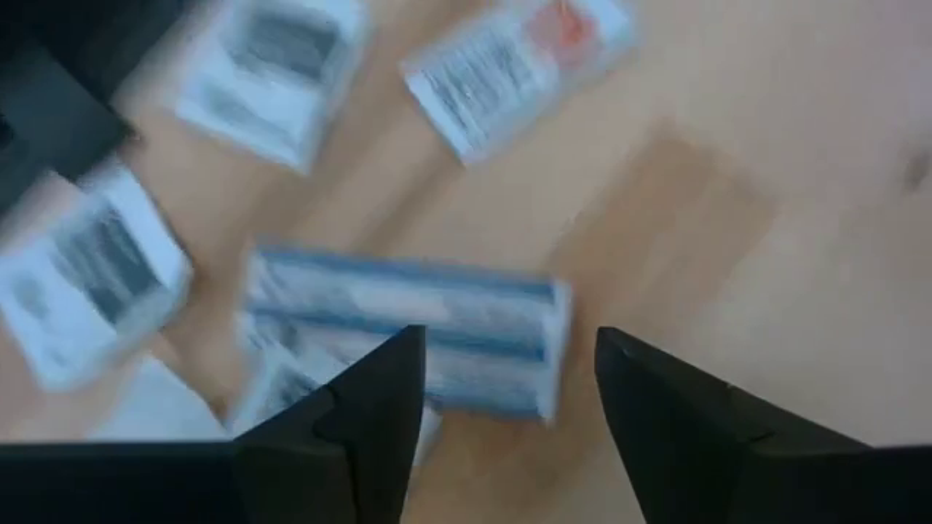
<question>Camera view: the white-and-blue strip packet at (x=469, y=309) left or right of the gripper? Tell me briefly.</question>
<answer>The lateral correction needed for the white-and-blue strip packet at (x=469, y=309) is to the left.</answer>
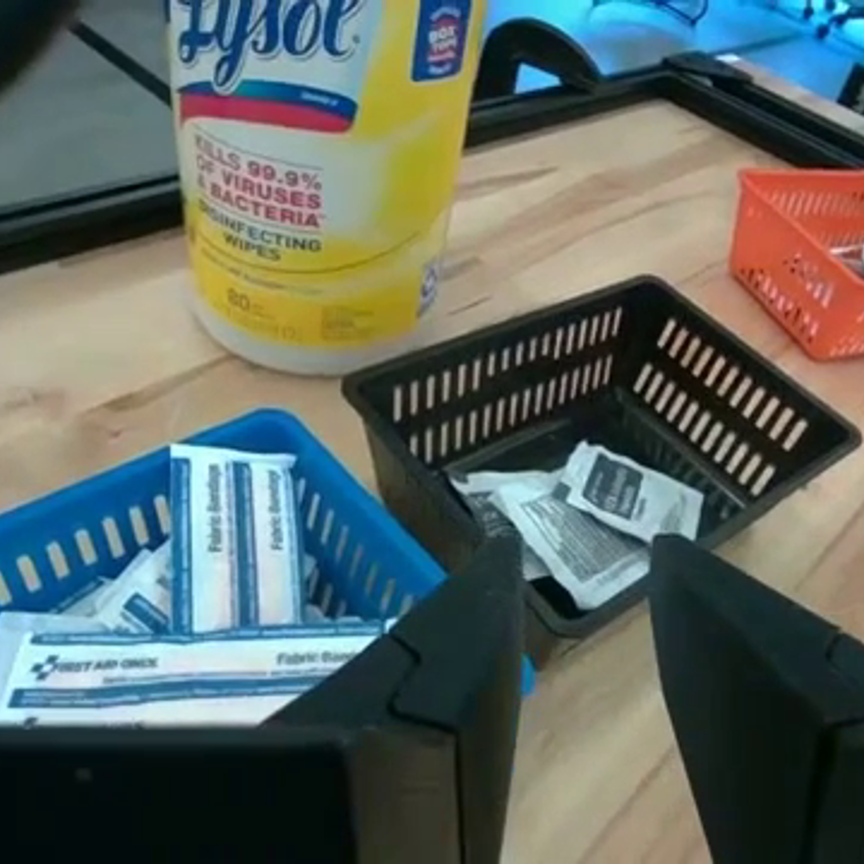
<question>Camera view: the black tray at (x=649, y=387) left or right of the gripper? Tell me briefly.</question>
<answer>The lateral correction needed for the black tray at (x=649, y=387) is to the right.</answer>
